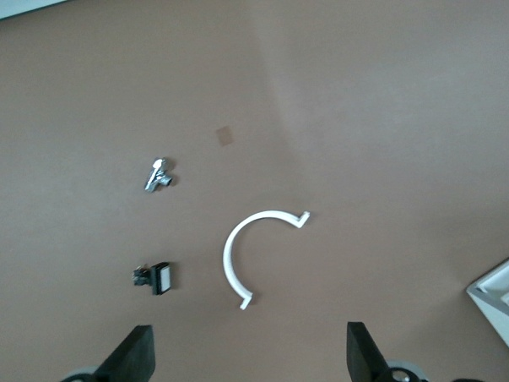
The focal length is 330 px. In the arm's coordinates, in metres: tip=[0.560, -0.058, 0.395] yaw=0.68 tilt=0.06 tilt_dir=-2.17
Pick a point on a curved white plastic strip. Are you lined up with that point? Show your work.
Curved white plastic strip: at (293, 220)
Where the gripper would land: (279, 218)
Offset right in the image: about 0.024 m
Offset up in the image: about -0.001 m
Image right, in the arm's axes = (cos(yaw), sin(yaw)) = (cos(0.68), sin(0.68)) = (0.778, 0.629)
Image up, in the arm's axes = (-sin(yaw), cos(yaw)) = (-0.629, 0.778)
Move = offset right * image right + offset up * image up = 0.024 * (0.778, 0.629) + (-0.001) * (-0.629, 0.778) = (0.019, 0.014) m
Goal = tip + move = (0.560, -0.058) + (0.019, 0.014) = (0.579, -0.044) m
Length of the move = sqrt(0.019^2 + 0.014^2) = 0.024 m
Lined up (within 0.02 m)? 0.024 >= 0.02, so no
